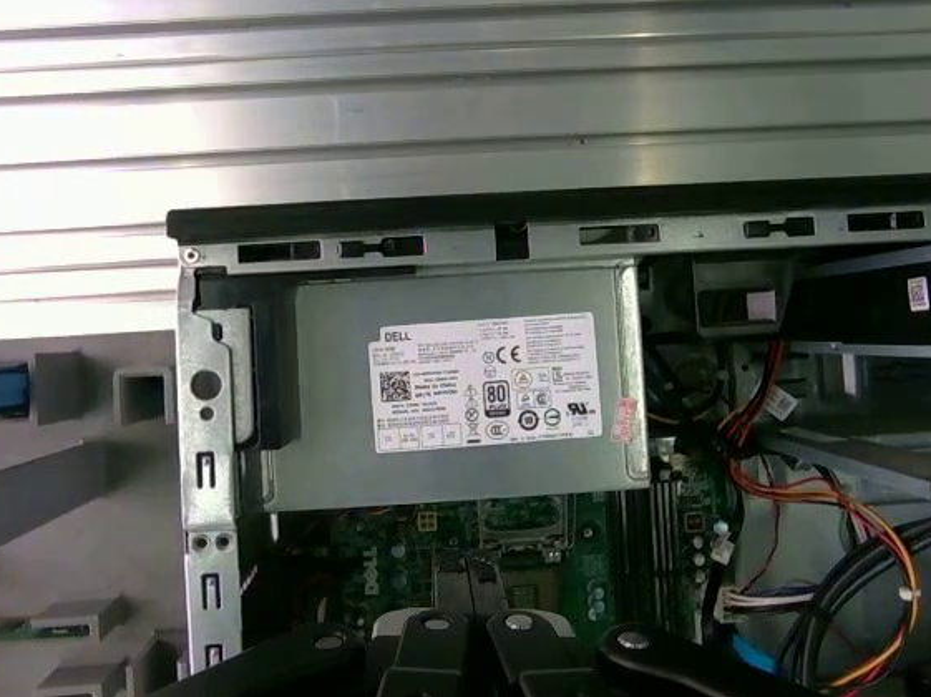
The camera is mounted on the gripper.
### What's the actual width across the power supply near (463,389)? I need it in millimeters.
approx. 75 millimeters

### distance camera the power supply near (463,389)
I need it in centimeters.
approx. 22.2 centimeters

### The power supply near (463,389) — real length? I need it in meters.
approx. 0.116 meters

